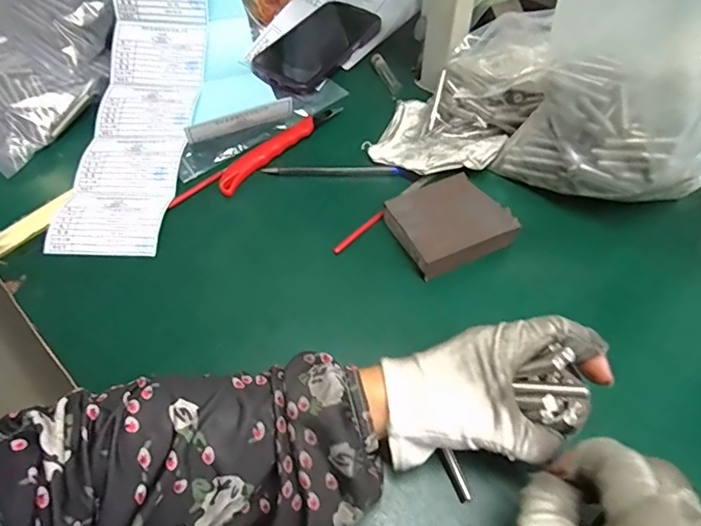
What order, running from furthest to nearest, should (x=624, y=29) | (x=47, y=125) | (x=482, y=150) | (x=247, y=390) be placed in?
(x=47, y=125), (x=482, y=150), (x=624, y=29), (x=247, y=390)

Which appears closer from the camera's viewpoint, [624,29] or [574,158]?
[624,29]

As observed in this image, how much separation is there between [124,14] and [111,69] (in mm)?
61

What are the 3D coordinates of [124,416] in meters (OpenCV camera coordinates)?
(-0.119, 0.081, 0.247)

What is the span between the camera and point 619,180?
376 mm

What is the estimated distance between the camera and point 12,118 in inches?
18.48

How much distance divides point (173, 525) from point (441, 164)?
1.103ft

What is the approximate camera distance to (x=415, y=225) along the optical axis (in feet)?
1.269

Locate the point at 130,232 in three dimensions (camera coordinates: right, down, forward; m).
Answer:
(-0.192, -0.027, 0.409)

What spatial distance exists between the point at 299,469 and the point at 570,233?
1.056ft

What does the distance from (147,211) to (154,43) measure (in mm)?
217

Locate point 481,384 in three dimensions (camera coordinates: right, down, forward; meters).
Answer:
(0.070, 0.065, 0.267)

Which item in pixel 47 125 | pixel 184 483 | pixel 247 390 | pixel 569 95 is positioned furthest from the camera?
pixel 47 125

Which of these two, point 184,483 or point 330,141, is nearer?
point 184,483

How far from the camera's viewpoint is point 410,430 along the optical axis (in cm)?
26.6

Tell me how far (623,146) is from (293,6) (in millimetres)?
426

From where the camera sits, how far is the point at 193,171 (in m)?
0.460

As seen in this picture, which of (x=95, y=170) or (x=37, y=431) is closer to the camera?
(x=37, y=431)

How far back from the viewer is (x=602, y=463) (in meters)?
0.228

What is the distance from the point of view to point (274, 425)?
0.849ft

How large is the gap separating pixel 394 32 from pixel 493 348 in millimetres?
439

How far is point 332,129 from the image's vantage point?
1.783 ft

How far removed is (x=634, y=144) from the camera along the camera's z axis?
35.6 centimetres
